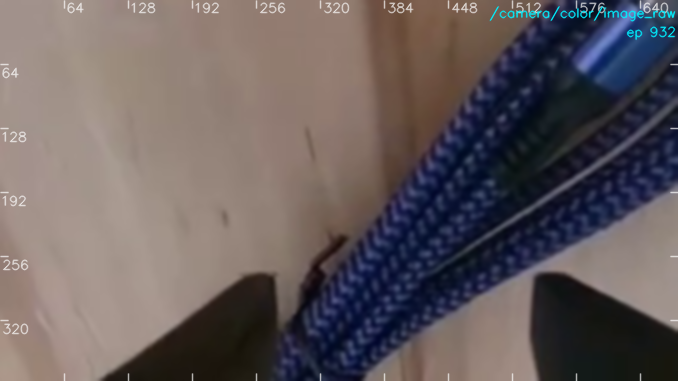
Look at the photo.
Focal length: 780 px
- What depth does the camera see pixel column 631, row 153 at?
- 110 mm
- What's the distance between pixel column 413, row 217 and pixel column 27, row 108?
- 64 mm
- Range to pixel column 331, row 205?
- 128 mm
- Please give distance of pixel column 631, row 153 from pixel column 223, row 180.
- 63 mm
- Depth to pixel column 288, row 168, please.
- 125 mm
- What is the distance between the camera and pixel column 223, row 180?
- 127 mm
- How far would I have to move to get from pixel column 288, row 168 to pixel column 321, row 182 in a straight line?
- 6 mm
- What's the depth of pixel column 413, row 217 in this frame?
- 113 mm
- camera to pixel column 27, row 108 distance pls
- 123 mm
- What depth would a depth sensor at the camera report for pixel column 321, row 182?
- 126 mm
